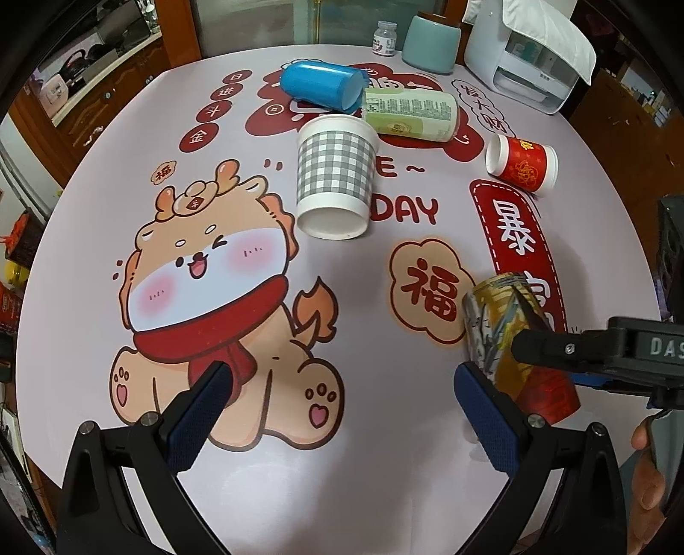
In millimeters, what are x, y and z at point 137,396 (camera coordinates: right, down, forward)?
(-169, 90, 158)

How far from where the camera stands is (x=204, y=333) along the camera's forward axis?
182mm

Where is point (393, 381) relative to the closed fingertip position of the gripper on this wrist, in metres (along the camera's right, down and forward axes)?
(0.038, 0.031, 0.048)

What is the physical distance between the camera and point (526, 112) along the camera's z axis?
14.58 inches

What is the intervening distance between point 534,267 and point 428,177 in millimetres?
149

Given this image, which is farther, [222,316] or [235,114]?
[235,114]

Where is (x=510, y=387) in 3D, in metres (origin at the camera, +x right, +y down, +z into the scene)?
(0.099, 0.057, 0.122)

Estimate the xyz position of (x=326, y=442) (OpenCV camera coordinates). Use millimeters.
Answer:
(-10, 106, 161)

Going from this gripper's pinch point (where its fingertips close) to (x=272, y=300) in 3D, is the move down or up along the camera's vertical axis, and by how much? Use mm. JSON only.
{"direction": "up", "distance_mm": 26}

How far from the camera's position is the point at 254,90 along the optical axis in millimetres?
310

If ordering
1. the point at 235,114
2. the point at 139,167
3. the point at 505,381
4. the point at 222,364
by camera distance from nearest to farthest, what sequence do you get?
the point at 222,364
the point at 505,381
the point at 139,167
the point at 235,114

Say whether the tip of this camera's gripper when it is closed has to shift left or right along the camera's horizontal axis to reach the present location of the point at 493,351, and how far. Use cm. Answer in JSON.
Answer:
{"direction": "right", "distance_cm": 9.5}

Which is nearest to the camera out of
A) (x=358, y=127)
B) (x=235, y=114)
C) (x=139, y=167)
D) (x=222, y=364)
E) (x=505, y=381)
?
(x=222, y=364)

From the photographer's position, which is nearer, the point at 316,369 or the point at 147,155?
the point at 316,369

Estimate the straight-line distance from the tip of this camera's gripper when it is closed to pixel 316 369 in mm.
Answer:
56

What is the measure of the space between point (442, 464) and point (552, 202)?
1.161ft

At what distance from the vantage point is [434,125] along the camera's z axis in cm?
23.3

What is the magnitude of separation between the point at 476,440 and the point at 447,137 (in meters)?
0.31

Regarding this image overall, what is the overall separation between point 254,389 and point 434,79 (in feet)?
1.86

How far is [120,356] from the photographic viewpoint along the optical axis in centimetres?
16.7

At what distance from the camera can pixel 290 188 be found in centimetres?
23.4

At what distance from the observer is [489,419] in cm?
7.4

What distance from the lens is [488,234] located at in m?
0.23

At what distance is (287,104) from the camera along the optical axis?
29.2 centimetres

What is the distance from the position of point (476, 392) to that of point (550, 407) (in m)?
0.07

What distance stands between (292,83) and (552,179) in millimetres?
339

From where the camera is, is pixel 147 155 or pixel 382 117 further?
pixel 147 155
